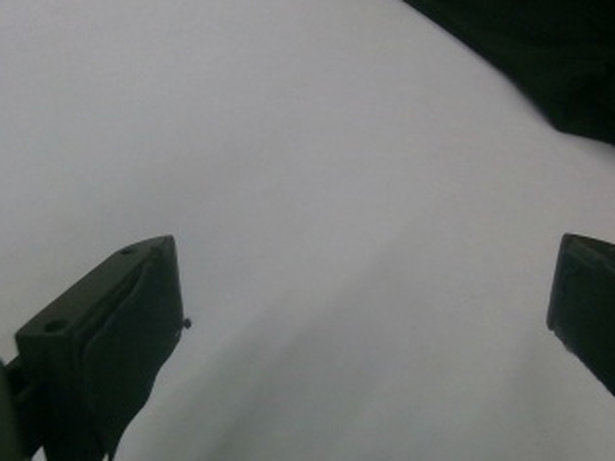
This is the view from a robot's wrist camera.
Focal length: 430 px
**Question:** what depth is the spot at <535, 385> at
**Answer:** 13.7 centimeters

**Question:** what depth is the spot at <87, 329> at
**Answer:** 6.3 centimeters

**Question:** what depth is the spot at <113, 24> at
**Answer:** 22.3 centimeters

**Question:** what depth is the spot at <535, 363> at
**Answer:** 14.1 centimeters

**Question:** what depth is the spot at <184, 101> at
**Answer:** 19.6 centimeters

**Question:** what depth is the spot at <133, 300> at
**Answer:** 7.4 centimeters

